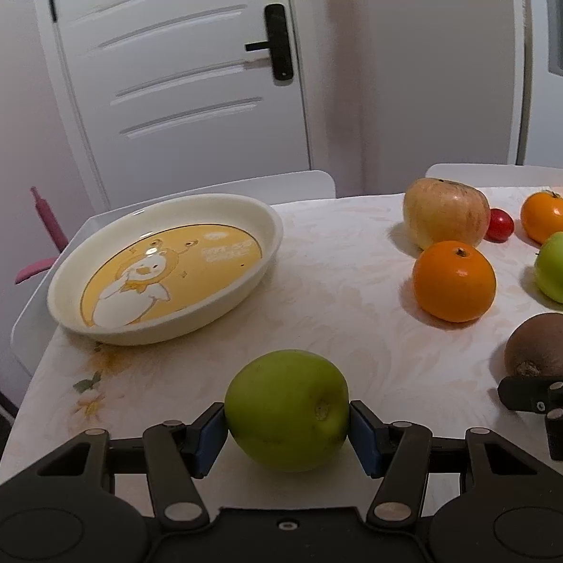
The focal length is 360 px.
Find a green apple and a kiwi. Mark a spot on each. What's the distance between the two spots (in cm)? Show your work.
Green apple: pixel (286, 404), depth ≈ 12.6 cm
Kiwi: pixel (550, 344), depth ≈ 15.2 cm
Gap across the image ≈ 14.1 cm
Depth gap = 15.2 - 12.6 = 2.6 cm
Straight-line distance = √(gap across the image² + depth gap²) = √(14.1² + 2.6²) = 14.3 cm
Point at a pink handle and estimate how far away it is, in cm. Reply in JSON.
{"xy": [25, 271], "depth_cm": 45.0}
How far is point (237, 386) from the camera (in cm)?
13.7
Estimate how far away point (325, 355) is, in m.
0.21
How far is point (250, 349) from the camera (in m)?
0.22
